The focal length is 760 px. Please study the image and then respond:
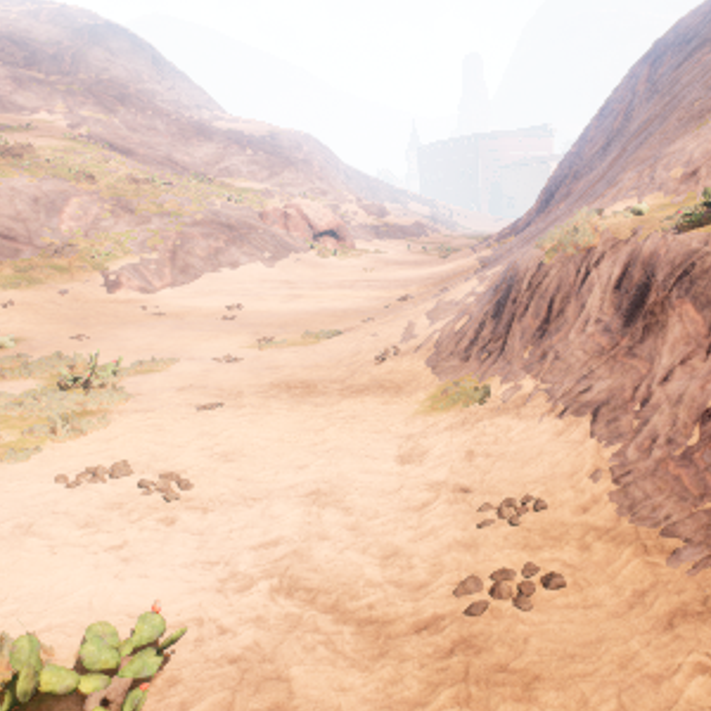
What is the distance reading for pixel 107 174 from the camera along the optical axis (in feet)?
123

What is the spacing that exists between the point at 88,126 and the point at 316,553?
171ft

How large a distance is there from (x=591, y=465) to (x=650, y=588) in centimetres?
187

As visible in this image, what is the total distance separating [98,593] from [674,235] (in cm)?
744

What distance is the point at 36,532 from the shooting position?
756 cm

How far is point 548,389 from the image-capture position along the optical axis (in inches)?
349

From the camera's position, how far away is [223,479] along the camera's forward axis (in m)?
8.49

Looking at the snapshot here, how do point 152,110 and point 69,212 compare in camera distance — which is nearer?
point 69,212

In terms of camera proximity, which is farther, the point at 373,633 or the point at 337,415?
the point at 337,415

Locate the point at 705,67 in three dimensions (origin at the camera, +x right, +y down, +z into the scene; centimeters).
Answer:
(1049, -866, 2146)

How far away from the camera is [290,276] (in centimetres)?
3253

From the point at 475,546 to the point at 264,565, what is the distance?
5.72 ft

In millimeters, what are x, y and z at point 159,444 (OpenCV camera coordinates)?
(-2495, 1101, 10108)

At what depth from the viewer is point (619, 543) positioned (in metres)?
5.92

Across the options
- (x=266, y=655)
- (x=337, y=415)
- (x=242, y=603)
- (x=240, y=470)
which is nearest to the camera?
(x=266, y=655)

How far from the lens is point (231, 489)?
8.28m

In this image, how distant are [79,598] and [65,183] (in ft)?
102

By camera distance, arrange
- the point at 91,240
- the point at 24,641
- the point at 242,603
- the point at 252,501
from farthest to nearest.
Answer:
the point at 91,240, the point at 252,501, the point at 242,603, the point at 24,641

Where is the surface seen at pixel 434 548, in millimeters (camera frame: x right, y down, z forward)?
(682, 1589, 6475)

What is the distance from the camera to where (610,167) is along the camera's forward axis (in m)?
20.0

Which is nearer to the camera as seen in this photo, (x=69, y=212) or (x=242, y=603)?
(x=242, y=603)

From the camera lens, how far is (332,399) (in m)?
11.7

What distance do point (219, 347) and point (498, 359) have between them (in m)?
7.95
